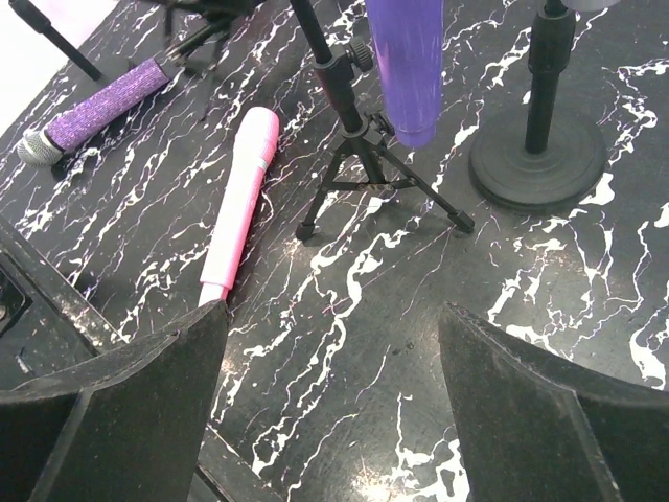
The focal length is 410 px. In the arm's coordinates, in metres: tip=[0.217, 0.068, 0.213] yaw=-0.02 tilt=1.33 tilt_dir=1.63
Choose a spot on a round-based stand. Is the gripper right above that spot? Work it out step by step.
Round-based stand: at (545, 183)
Spot straight below the gripper: (415, 386)
Gap right in the picture ≈ 0.122 m
Gap up in the picture ≈ 0.152 m
Picture right, in the arm's axes = (cos(yaw), sin(yaw)) = (cos(-0.02), sin(-0.02)) = (1.000, -0.020)
Picture up, in the arm's axes = (-sin(yaw), cos(yaw)) = (0.020, 1.000)
Move = gap right · picture right + gap up · picture up = 0.122 · (1.000, -0.020) + 0.152 · (0.020, 1.000) = (0.125, 0.150) m
Goal = tip + move = (0.217, 0.068) + (0.125, 0.150) = (0.342, 0.218) m
Distance to move = √(0.125² + 0.150²) = 0.195 m
Lined up (within 0.02 m)? 0.195 ≥ 0.02, so no
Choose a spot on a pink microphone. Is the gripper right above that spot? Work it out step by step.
Pink microphone: at (256, 138)
Spot straight below the gripper: (415, 386)
Gap right in the picture ≈ -0.140 m
Gap up in the picture ≈ 0.252 m
Picture right, in the arm's axes = (cos(yaw), sin(yaw)) = (cos(-0.02), sin(-0.02)) = (1.000, -0.020)
Picture up, in the arm's axes = (-sin(yaw), cos(yaw)) = (0.020, 1.000)
Move = gap right · picture right + gap up · picture up = -0.140 · (1.000, -0.020) + 0.252 · (0.020, 1.000) = (-0.135, 0.255) m
Goal = tip + move = (0.217, 0.068) + (-0.135, 0.255) = (0.082, 0.323) m
Distance to move = √((-0.135)² + 0.255²) = 0.289 m
Lined up (within 0.02 m)? 0.289 ≥ 0.02, so no
